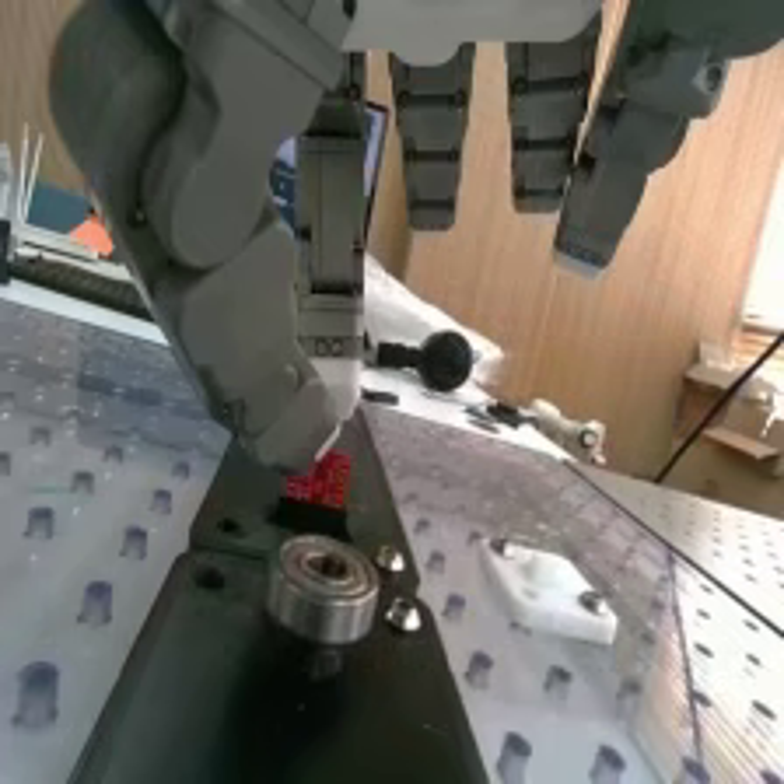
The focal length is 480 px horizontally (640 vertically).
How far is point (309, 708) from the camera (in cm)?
9.1
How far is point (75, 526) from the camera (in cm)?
13.4
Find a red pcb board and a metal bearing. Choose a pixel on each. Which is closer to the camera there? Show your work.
Red pcb board: pixel (323, 477), depth ~ 15.5 cm
Metal bearing: pixel (323, 586), depth ~ 9.7 cm
Compare the depths: 9.7 < 15.5
Closer to the camera: metal bearing
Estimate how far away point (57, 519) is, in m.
0.134
